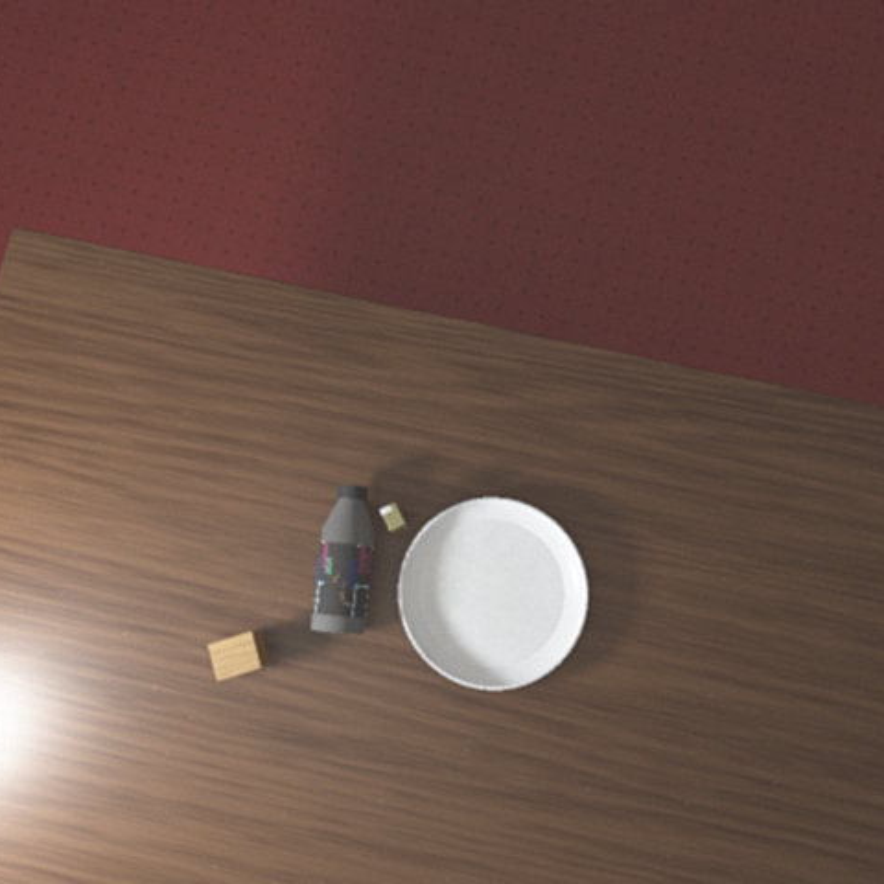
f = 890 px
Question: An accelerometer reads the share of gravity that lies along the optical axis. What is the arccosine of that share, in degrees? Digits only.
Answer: 10

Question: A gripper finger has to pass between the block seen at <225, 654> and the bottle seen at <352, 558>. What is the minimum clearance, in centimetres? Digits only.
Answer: 5.2

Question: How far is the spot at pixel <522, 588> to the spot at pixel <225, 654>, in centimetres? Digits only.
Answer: 29.1

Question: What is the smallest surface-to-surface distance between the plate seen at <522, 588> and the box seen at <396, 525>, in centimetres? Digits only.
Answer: 1.4

